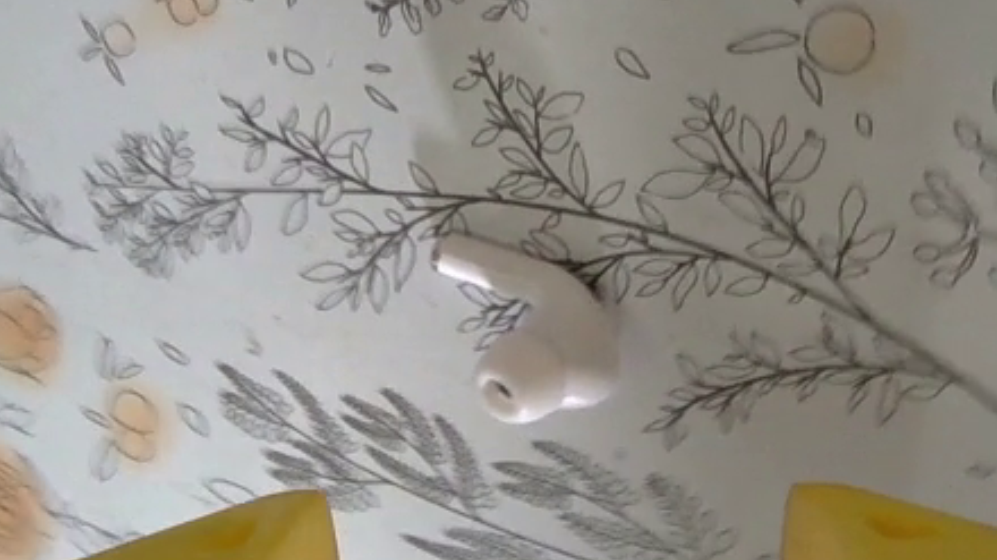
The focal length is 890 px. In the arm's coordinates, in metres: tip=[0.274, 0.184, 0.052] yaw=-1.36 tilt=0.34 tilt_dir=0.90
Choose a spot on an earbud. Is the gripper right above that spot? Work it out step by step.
Earbud: at (556, 363)
Where the gripper would land: (617, 384)
Gap right in the image ≈ -0.008 m
Gap up in the image ≈ 0.005 m
Image right, in the arm's axes = (cos(yaw), sin(yaw)) = (cos(-1.36), sin(-1.36)) = (0.209, -0.978)
Image up, in the arm's axes = (-sin(yaw), cos(yaw)) = (0.978, 0.209)
Move = gap right * image right + gap up * image up = -0.008 * (0.209, -0.978) + 0.005 * (0.978, 0.209) = (0.003, 0.009) m
Goal = tip + move = (0.274, 0.184) + (0.003, 0.009) = (0.277, 0.193) m
Distance to move = sqrt(0.003^2 + 0.009^2) = 0.009 m
Lined up (within 0.02 m)? 0.009 < 0.02, so yes
